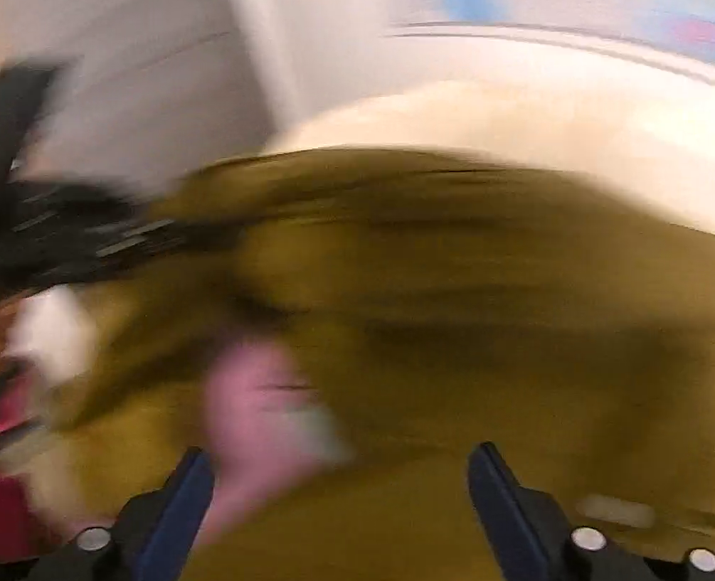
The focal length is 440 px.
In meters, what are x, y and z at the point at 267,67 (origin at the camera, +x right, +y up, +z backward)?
(-0.283, 0.743, -1.287)

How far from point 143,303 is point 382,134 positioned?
27.3 cm

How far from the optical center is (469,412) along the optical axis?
187 millimetres

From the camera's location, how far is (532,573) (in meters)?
0.064

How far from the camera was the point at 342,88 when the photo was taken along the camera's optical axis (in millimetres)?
943

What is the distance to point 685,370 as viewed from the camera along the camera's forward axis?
0.469 ft

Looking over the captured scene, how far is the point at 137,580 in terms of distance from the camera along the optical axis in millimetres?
56

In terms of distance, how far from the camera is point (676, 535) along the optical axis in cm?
10.7

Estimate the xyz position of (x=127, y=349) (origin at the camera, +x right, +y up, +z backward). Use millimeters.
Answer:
(-143, -34, -243)

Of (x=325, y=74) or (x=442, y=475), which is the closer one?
(x=442, y=475)

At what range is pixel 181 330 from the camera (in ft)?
0.852

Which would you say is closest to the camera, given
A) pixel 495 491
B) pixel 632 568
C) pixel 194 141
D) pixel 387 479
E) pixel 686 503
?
pixel 632 568

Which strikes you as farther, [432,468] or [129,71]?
[129,71]

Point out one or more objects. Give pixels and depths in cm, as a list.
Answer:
- shirt [477, 348]: 19.6 cm
- door [86, 28]: 97.7 cm

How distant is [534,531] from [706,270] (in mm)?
165

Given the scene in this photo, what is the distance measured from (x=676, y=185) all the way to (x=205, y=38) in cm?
138.5

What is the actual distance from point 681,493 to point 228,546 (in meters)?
0.200

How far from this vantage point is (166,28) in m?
1.099
